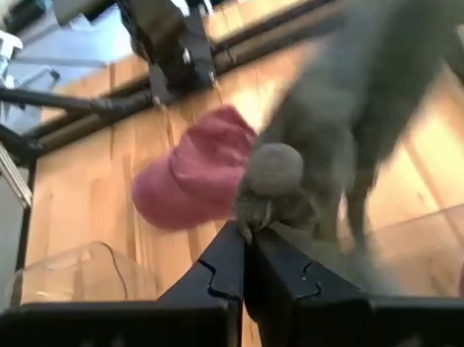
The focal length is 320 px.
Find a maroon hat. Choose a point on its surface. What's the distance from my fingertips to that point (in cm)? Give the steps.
Where the fingertips would meet: pixel (248, 233), depth ≈ 10.9 cm
Maroon hat: pixel (185, 187), depth ≈ 44.6 cm
Ahead = object depth - fingertip depth = 44.6 - 10.9 = 33.7 cm
Right of the fingertips ≈ -5.6 cm
Down from the fingertips ≈ -0.6 cm
Distance = √(ahead² + right² + down²) = √(33.7² + (-5.6)² + (-0.6)²) = 34.2 cm
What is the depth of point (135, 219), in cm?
51.7
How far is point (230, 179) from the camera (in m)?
0.420
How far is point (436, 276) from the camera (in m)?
0.336
